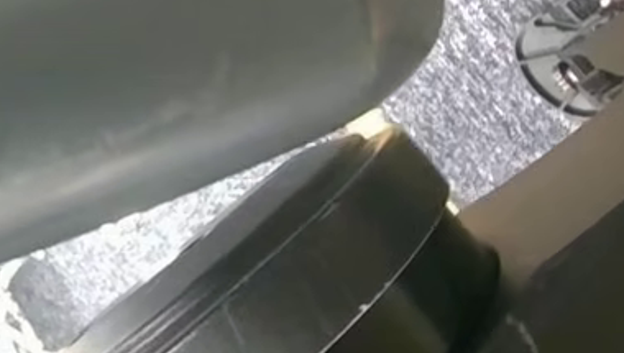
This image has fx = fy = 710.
What's the depth of point (580, 289) in this frame?
Answer:
14.6 cm.
How far does point (393, 345) lie from the point of view of this shot?
Answer:
13.7 cm.
What's the distance to point (324, 335) from the camera position?
Answer:
13.1 cm.
At what distance from the camera does point (496, 76) appear?
Answer:
67.8 cm.
